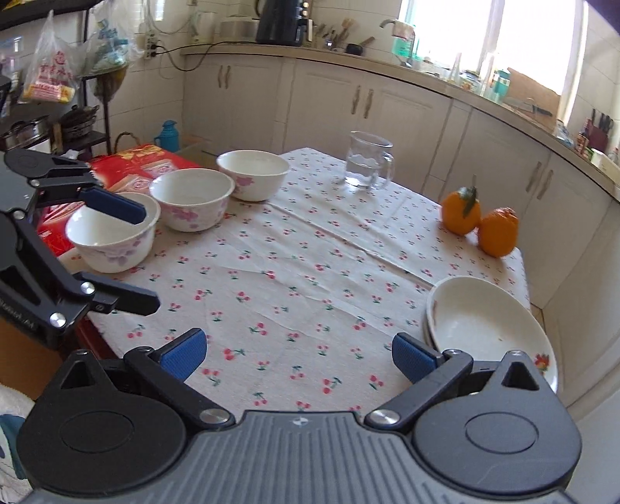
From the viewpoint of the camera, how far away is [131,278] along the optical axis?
26.8 cm

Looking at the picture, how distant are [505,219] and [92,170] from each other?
82.9cm

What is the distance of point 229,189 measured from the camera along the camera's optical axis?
13.43 inches

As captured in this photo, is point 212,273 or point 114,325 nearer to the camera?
point 114,325

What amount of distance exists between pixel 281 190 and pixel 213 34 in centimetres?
166.0

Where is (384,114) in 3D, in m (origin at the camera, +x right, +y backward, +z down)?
(0.354, -1.074, -0.645)

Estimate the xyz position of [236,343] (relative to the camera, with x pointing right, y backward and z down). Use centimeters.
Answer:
(-5.6, -23.8, 6.6)

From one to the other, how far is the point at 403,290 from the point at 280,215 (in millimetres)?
197

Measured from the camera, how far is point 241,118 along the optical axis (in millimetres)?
1459

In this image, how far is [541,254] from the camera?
0.95 meters

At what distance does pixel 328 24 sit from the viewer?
1.28 m

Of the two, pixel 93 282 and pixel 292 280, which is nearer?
pixel 93 282

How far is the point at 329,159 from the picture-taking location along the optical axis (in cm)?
62.3

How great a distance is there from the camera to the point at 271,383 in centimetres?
21.6

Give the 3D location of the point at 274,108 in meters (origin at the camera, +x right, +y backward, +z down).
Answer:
(-0.136, -1.326, -0.813)

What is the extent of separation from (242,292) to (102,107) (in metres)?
1.54

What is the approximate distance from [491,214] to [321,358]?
1.319 ft

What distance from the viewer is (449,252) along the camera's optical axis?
0.42 metres

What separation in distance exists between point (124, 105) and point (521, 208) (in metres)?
2.09

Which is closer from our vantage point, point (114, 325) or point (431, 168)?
point (114, 325)

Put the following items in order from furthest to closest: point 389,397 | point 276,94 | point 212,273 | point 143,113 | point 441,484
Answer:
point 143,113
point 276,94
point 212,273
point 389,397
point 441,484

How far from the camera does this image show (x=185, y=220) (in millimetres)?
311

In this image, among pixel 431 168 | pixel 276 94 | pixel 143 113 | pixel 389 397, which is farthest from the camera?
pixel 143 113
